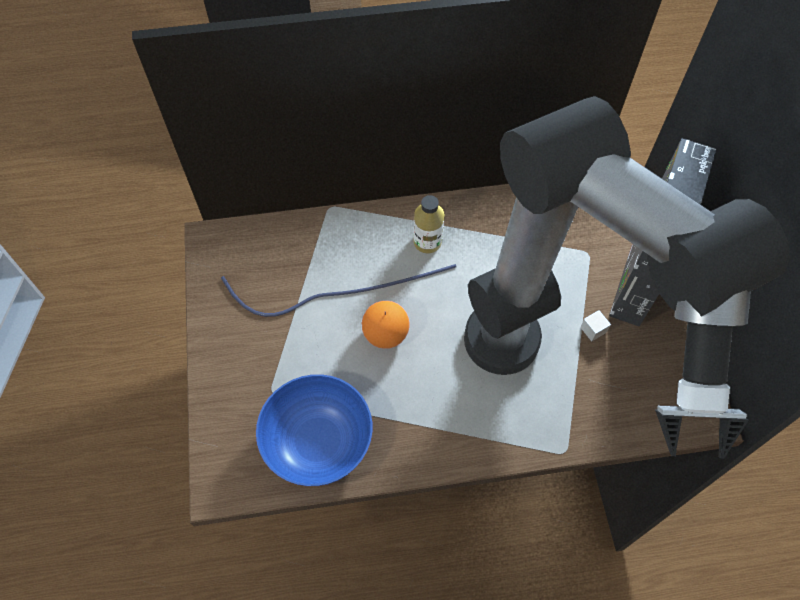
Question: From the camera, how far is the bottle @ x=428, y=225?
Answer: 1.38 m

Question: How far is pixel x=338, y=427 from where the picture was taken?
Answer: 1.29 m

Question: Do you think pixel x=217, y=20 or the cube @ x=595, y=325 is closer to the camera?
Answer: The cube @ x=595, y=325

